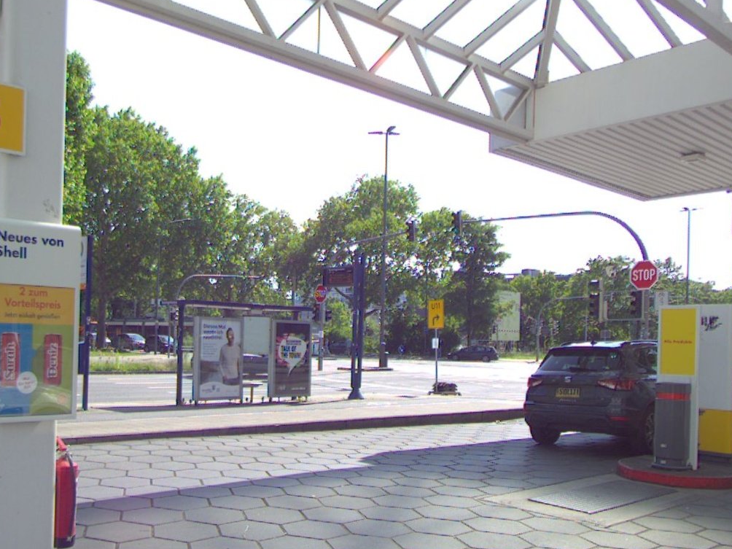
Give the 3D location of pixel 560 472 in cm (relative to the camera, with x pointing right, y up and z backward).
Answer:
(211, -211, -827)

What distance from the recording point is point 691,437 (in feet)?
30.4

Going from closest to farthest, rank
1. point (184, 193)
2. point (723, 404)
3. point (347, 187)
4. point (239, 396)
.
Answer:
point (723, 404) < point (239, 396) < point (184, 193) < point (347, 187)

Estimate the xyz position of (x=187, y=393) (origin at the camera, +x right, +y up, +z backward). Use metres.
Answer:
(-4.07, -2.61, -15.89)

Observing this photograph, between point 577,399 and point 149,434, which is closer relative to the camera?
point 149,434

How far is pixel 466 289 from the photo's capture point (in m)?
76.2

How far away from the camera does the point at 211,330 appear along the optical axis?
16.3m

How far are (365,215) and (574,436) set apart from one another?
6300cm

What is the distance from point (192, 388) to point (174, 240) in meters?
44.5

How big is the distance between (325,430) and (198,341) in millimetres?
5836

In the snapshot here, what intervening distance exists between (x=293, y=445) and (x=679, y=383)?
445 centimetres

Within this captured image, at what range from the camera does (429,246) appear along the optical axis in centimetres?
7902

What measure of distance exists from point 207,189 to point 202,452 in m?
53.9

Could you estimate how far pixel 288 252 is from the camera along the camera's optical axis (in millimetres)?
76756

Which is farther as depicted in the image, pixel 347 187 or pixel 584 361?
pixel 347 187

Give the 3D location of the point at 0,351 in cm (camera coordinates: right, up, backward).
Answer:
(-159, -32, -291)

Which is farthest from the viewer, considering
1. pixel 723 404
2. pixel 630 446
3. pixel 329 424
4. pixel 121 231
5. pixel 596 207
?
pixel 121 231

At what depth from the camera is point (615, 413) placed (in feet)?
33.3

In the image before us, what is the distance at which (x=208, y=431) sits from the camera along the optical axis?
33.3 feet

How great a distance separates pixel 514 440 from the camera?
10969 mm

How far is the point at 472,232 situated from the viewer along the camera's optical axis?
76.0 meters

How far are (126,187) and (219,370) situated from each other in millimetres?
39360

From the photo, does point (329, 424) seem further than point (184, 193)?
No
